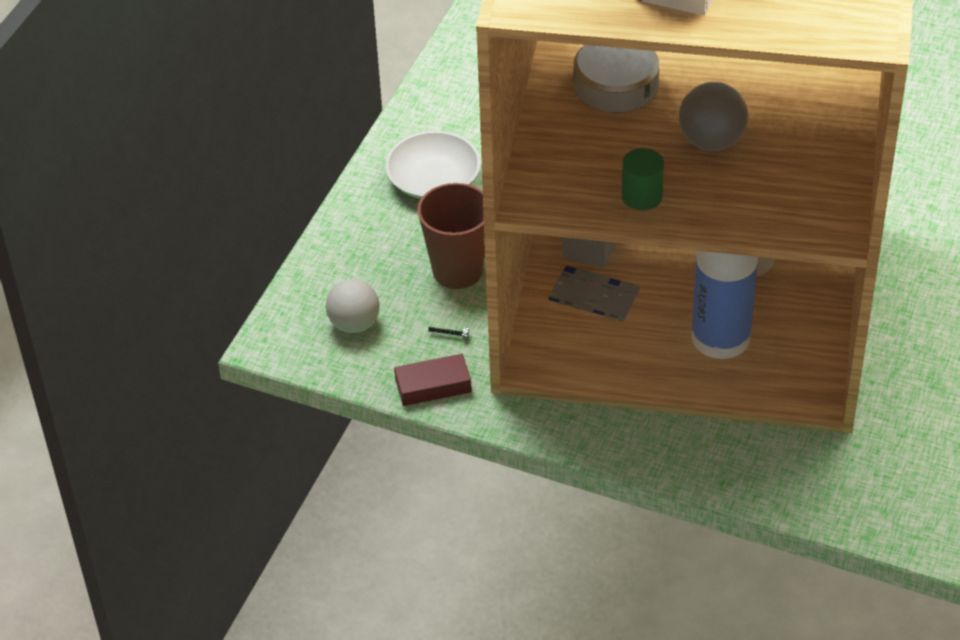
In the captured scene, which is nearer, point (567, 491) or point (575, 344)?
point (575, 344)

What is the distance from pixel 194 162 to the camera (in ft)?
8.681

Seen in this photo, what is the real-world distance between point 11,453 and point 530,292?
1374 mm

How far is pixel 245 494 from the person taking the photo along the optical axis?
310.4cm

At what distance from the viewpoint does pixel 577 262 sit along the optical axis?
2352 millimetres

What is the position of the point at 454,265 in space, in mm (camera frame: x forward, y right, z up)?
(2311, -27, 58)

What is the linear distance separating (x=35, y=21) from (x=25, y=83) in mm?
64

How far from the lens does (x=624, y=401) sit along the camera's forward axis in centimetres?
222.0

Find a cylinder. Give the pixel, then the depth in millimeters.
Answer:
[642, 179], 2035 millimeters

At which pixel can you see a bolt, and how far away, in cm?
(451, 332), 229.2 cm

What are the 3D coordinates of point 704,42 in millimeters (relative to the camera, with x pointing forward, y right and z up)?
(1862, 191, 236)

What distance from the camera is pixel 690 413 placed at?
7.269ft

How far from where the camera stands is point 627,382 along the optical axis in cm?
223.5

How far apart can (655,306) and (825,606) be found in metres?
1.031

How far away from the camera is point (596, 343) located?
2.273 metres

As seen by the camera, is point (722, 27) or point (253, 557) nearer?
point (722, 27)

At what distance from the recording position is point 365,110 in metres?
3.140

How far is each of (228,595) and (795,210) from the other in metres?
1.368

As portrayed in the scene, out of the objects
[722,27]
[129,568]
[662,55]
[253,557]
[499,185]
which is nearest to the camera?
[722,27]
